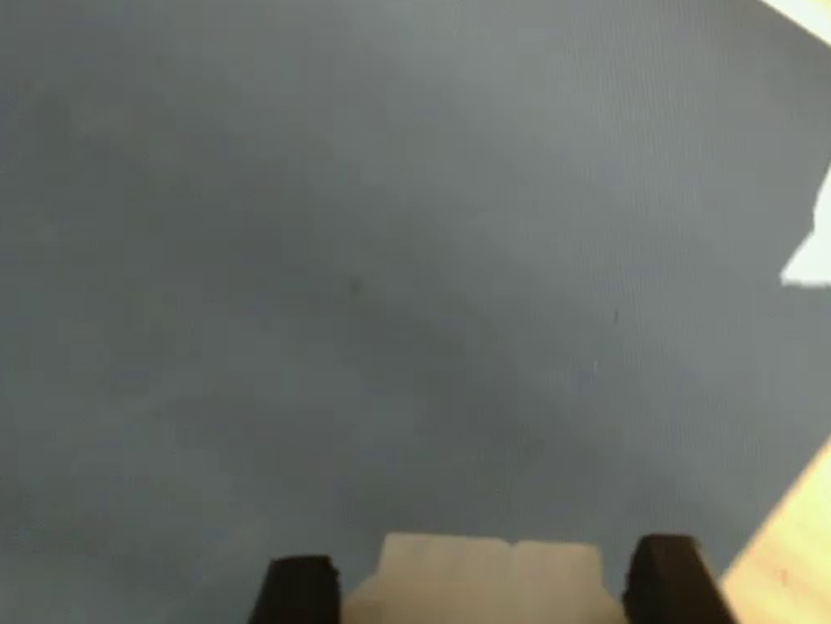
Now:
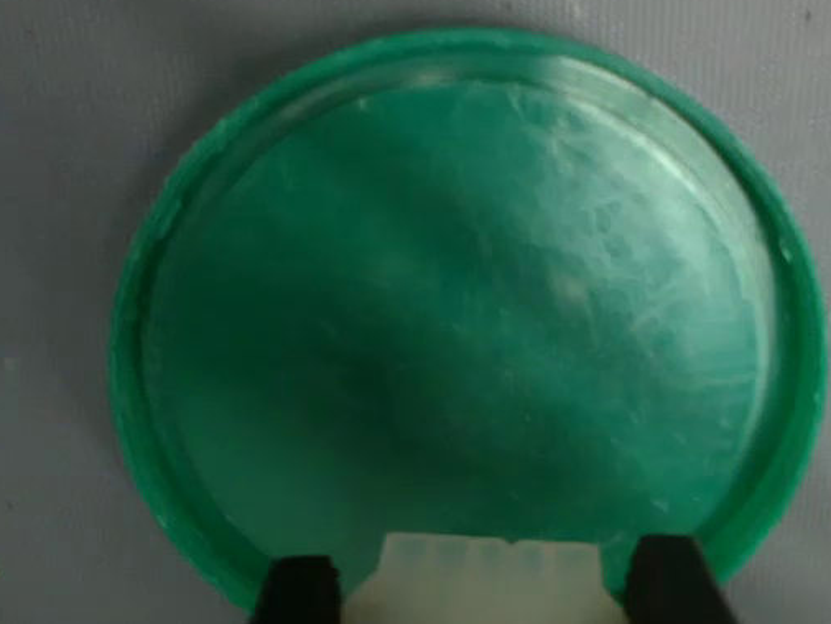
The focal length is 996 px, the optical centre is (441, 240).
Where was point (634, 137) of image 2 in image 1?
out of view
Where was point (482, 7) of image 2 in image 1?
out of view
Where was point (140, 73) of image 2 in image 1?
out of view
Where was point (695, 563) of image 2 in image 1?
on the gripper
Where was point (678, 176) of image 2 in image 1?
out of view
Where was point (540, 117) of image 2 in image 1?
out of view
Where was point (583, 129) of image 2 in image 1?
out of view
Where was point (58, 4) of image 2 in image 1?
out of view
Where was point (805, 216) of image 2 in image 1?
out of view
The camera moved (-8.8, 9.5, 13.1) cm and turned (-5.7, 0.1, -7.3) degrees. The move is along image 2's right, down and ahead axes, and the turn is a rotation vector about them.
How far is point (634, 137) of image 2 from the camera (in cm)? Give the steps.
In image 1: out of view, so can't triangulate
Depth ≈ 12.0 cm
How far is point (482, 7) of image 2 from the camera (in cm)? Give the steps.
In image 1: out of view, so can't triangulate
Depth ≈ 11.8 cm
